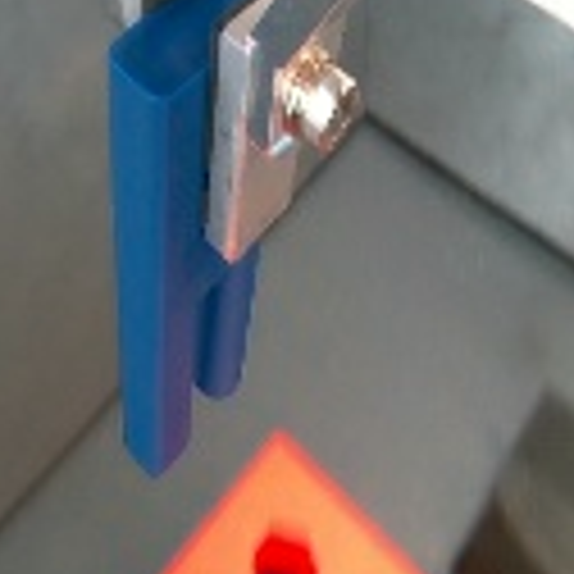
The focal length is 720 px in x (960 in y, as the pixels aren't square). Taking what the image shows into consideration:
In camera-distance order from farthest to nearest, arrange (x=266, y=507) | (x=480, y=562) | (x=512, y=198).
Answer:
1. (x=512, y=198)
2. (x=480, y=562)
3. (x=266, y=507)

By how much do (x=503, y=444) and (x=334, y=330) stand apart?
0.121m

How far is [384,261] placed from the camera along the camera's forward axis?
21.74 inches

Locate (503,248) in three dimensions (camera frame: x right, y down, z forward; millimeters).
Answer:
(160, -21, 575)

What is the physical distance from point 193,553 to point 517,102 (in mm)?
373

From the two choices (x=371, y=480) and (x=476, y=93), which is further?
(x=476, y=93)

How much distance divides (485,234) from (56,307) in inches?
12.99

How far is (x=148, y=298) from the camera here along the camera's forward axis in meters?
0.150

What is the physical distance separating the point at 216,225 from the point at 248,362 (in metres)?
0.354

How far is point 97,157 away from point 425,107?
285 millimetres

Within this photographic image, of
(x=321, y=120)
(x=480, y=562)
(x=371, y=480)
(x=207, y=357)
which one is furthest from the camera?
(x=371, y=480)

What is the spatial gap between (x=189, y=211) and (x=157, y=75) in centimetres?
2.4

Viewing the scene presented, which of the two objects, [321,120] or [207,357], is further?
[207,357]

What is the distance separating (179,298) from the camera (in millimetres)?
153

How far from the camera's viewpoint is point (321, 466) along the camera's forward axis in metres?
0.459

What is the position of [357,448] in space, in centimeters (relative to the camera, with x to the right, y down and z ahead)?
(4.4, 7.8, 46.9)

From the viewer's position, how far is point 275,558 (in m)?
0.393

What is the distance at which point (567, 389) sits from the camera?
518mm

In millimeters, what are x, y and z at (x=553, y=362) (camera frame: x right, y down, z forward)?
(180, 39, 527)

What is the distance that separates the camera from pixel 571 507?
0.465m

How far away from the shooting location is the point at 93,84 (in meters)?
0.443

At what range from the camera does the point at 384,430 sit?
1.574 ft

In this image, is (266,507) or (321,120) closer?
(321,120)
